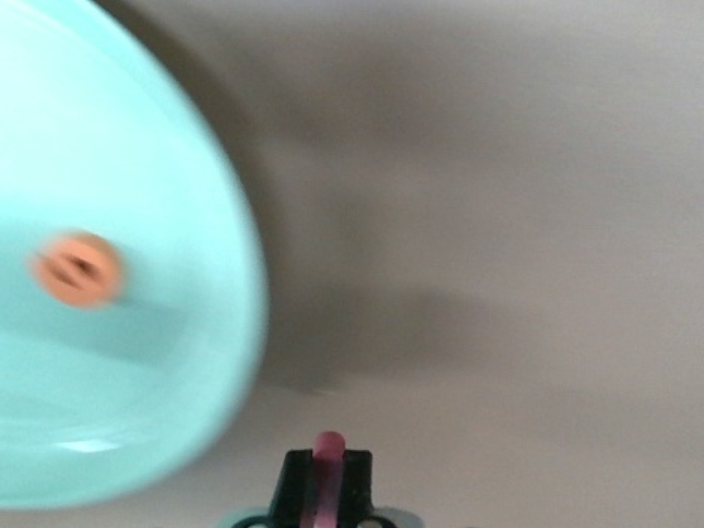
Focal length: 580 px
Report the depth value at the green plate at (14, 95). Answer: 0.169 m
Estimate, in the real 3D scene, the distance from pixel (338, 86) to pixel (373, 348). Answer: 0.097 m
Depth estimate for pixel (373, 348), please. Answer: 0.220 m
